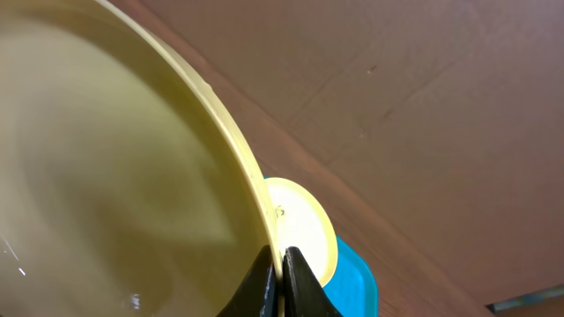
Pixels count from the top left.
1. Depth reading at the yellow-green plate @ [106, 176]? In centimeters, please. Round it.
13
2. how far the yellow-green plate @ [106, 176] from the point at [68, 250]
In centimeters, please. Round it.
5
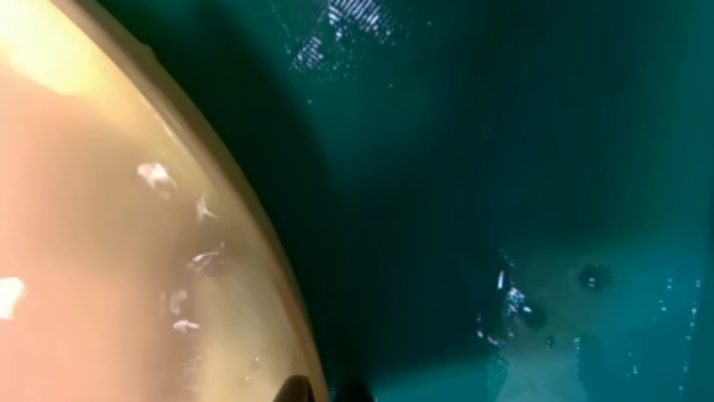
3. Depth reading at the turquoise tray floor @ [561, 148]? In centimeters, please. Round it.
8
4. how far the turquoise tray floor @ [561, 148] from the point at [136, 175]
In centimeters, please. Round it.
6
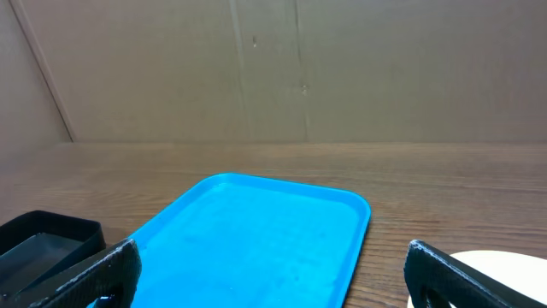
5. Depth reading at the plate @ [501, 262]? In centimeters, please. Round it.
26
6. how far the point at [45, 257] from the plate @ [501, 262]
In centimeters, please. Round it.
56
